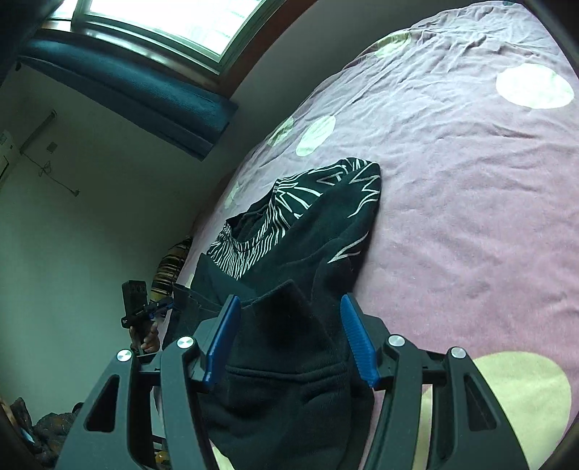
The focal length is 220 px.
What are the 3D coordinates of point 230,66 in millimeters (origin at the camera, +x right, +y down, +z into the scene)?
(-221, -640, 598)

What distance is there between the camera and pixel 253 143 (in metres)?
0.886

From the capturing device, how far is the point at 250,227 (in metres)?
0.431

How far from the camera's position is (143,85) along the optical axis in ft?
1.786

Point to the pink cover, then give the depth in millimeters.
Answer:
(470, 181), 122 millimeters

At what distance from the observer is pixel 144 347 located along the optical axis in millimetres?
412

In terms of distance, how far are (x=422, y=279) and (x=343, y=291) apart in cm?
6.1

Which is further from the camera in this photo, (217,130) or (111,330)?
(111,330)

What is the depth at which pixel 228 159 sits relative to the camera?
0.998 meters

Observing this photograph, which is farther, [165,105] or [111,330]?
[111,330]

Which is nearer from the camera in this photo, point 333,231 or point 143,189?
point 333,231

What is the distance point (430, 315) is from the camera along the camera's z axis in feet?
0.377

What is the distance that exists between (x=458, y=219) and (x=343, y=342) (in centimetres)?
12.1

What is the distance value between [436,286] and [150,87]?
38.72 inches

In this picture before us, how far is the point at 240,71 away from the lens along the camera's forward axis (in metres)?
0.602

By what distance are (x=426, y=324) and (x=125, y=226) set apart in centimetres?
147.7

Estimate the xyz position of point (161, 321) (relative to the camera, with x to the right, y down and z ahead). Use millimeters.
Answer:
(-587, 359, 843)

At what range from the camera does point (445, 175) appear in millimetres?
144
